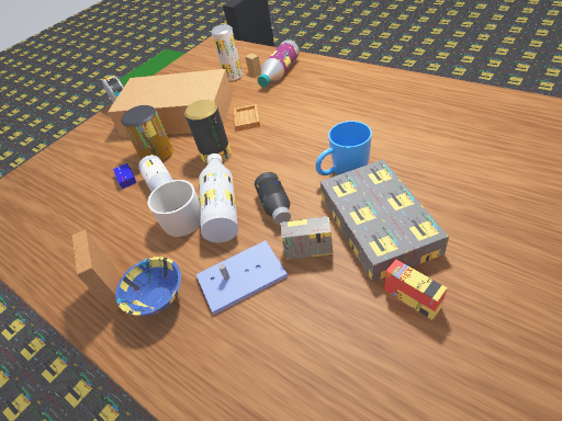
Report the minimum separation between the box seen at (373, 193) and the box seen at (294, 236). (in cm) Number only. 2.3
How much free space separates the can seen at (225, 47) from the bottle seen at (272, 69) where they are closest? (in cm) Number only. 6.8
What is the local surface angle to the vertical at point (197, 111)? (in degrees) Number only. 89
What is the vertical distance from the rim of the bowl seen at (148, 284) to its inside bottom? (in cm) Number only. 4.0
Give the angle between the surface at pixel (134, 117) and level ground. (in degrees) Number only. 1
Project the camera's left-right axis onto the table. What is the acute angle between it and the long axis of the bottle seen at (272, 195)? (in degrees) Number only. 72
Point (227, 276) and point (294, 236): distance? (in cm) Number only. 12.5
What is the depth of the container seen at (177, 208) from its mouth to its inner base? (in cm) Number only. 6.3
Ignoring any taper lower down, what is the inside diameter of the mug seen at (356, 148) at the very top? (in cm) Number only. 7.3
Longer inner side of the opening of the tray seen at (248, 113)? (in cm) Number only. 6.4
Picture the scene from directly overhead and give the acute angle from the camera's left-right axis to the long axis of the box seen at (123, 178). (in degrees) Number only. 61
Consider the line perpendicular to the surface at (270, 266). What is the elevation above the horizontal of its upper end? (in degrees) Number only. 90
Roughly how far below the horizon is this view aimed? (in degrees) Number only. 47
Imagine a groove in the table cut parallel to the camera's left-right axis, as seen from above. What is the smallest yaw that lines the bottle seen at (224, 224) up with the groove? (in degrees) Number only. 81
